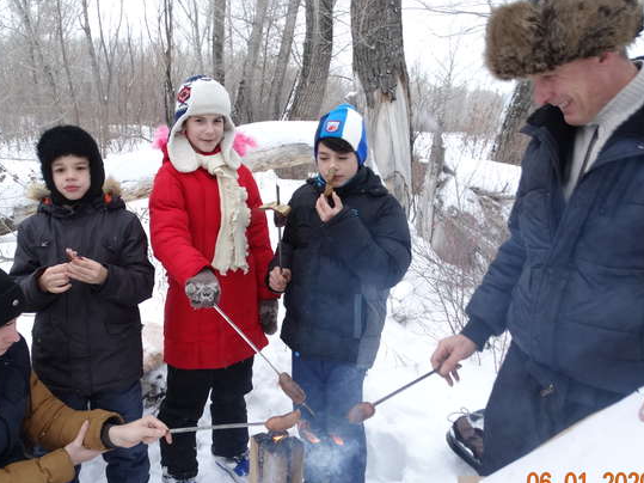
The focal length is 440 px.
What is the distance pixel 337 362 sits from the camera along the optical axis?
7.02 ft

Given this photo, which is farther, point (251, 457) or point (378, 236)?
point (378, 236)

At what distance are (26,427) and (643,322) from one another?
2.24 m

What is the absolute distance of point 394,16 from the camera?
14.1 feet

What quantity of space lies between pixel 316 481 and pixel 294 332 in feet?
2.83

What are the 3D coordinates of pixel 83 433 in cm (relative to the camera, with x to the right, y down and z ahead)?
(-94, 75, 168)

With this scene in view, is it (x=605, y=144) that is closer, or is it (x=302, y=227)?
(x=605, y=144)

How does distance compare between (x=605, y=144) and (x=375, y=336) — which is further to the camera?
(x=375, y=336)

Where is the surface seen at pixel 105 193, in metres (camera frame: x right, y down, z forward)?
(-1.03, -0.23, 2.00)

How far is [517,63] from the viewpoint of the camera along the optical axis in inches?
52.2

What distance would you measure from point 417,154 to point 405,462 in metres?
6.09

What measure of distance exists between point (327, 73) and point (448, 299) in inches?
197

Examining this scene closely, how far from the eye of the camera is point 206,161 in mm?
2048

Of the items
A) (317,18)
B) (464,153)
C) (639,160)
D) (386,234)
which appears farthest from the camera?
(464,153)

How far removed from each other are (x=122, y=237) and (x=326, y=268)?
3.16ft

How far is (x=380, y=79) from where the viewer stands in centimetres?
437

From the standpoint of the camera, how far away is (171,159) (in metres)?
1.99

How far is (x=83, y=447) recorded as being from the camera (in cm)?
167

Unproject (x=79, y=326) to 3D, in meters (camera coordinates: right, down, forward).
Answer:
(-1.09, 0.38, 1.90)

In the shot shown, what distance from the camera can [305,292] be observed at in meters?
2.11

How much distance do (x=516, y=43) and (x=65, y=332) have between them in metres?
2.06

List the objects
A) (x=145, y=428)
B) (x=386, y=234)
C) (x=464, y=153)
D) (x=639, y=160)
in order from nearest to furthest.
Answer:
(x=639, y=160) → (x=145, y=428) → (x=386, y=234) → (x=464, y=153)

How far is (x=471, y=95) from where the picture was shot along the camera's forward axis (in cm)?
1005
